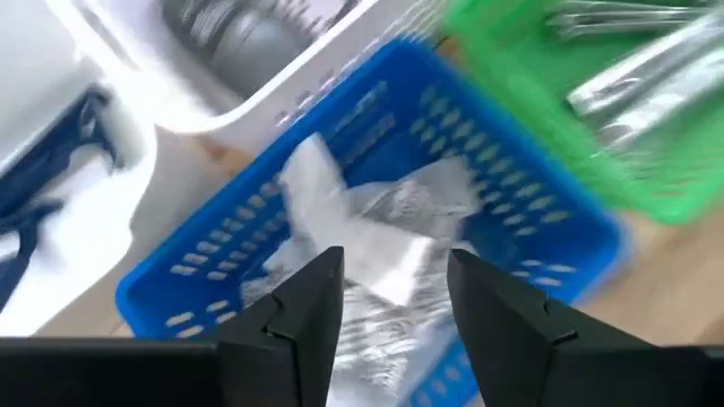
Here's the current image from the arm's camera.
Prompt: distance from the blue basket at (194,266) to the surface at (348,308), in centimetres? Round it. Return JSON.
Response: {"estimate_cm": 7}

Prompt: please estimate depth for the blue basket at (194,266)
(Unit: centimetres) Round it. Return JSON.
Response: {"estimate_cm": 15}

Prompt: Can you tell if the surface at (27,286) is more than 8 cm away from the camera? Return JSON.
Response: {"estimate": true}

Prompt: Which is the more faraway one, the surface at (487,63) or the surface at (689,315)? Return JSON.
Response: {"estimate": "surface at (689,315)"}

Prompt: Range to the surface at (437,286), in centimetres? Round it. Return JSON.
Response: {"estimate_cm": 15}

